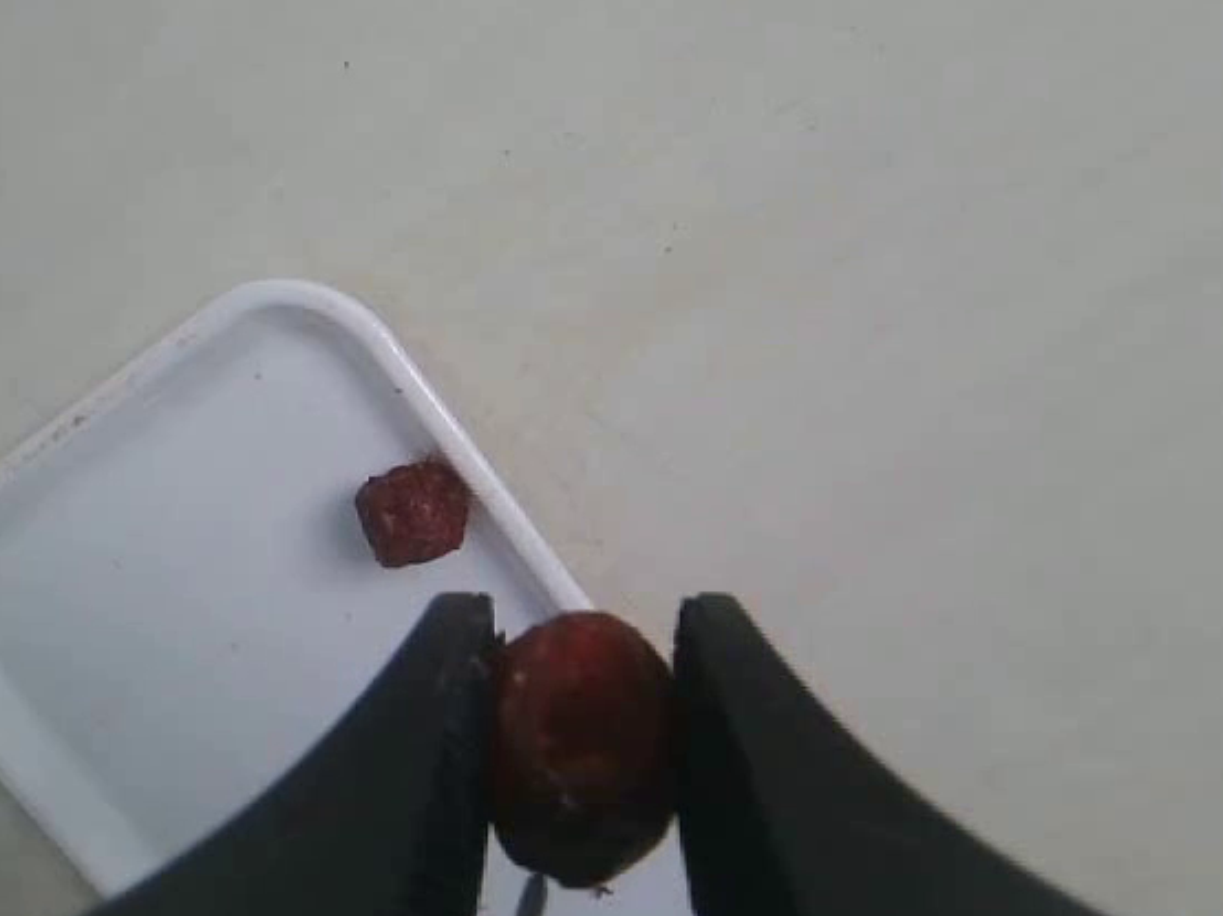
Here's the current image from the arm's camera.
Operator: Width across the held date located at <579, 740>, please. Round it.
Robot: approx. 2 cm
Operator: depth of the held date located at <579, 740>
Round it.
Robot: approx. 10 cm
